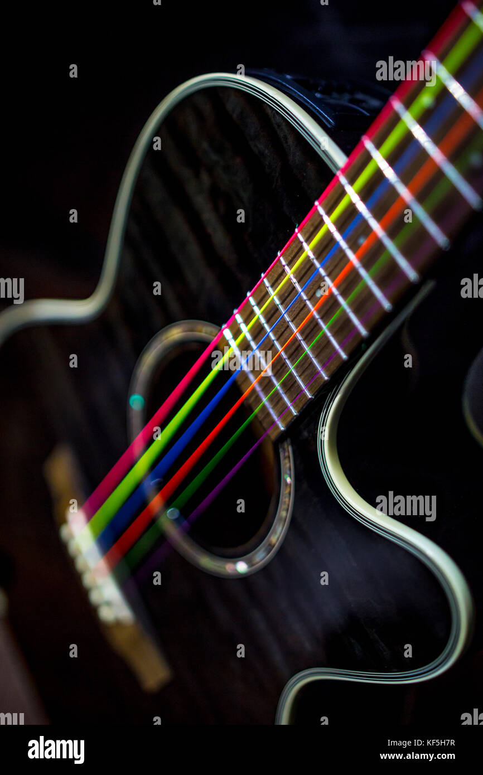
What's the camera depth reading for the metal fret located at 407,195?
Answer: About 29.1cm from the camera.
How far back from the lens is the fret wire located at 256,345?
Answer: Roughly 37.0cm from the viewpoint.
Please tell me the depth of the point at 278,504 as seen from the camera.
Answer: That's 37.2cm.
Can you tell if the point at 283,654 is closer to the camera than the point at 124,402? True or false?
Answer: True.
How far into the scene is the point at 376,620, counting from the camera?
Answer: 33.5cm from the camera.
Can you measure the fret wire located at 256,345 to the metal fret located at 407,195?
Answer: Estimated: 10.6cm.
